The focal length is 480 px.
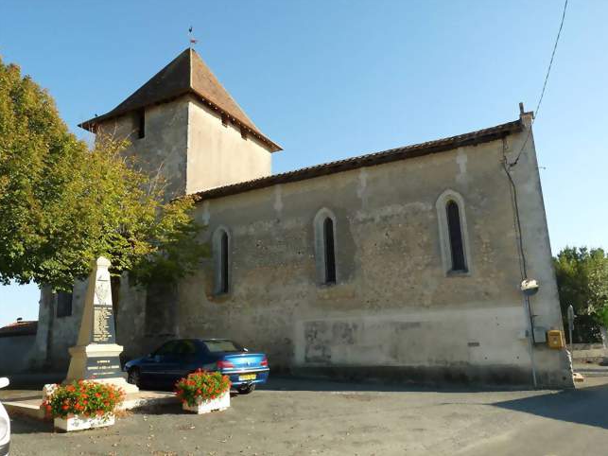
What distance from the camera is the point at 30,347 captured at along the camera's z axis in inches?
944

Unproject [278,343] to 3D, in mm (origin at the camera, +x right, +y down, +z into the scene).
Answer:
(-867, 3938, 16194)

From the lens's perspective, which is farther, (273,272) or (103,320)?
(273,272)

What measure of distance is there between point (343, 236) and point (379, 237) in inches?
50.3

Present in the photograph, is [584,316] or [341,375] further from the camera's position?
[584,316]

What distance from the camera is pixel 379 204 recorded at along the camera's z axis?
15.4 metres

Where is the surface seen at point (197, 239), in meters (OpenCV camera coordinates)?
(-4.24, 0.47, 18.90)

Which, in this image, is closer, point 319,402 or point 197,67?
point 319,402

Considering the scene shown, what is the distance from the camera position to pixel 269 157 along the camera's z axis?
26.5 meters

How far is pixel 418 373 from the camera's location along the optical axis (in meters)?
13.7

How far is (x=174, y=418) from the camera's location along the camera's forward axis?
28.0 feet

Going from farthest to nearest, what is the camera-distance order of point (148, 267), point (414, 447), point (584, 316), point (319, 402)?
1. point (584, 316)
2. point (148, 267)
3. point (319, 402)
4. point (414, 447)

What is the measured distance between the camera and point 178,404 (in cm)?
967

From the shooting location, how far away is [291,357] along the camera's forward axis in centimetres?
1587

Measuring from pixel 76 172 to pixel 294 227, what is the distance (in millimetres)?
7400

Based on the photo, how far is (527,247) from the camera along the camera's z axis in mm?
12998

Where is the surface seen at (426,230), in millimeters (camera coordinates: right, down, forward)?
(3728, 71, 14418)

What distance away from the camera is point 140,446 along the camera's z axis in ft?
22.2

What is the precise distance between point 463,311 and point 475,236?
220cm

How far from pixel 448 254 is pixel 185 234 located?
923 centimetres

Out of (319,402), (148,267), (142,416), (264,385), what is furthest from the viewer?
(148,267)

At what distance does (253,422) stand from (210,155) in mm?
15618

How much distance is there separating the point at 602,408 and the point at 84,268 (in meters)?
12.5
